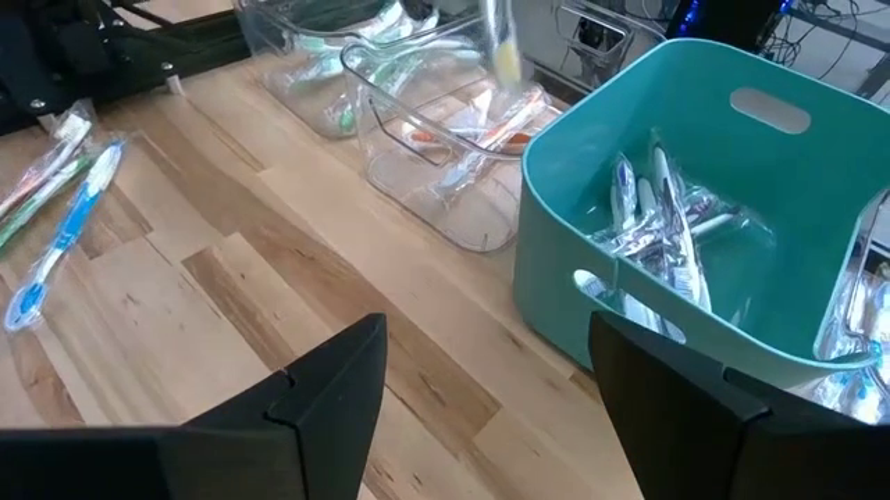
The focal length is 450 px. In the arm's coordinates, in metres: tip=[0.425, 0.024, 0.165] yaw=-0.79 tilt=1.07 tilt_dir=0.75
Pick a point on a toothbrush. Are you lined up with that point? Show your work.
Toothbrush: pixel (22, 311)
Where the gripper would land if lowered vertically: (459, 493)
Gap right in the picture ≈ -0.271 m
Gap up in the picture ≈ 0.093 m
Picture right, in the arm's axes = (cos(yaw), sin(yaw)) = (cos(-0.79), sin(-0.79)) = (0.704, -0.710)
Picture up, in the arm's axes = (-sin(yaw), cos(yaw)) = (0.710, 0.704)
Move = gap right * picture right + gap up * picture up = -0.271 * (0.704, -0.710) + 0.093 * (0.710, 0.704) = (-0.125, 0.258) m
Goal = tip + move = (0.425, 0.024) + (-0.125, 0.258) = (0.300, 0.282) m
Distance to move = sqrt((-0.125)^2 + 0.258^2) = 0.287 m
Lined up (within 0.02 m)? 0.287 >= 0.02, so no
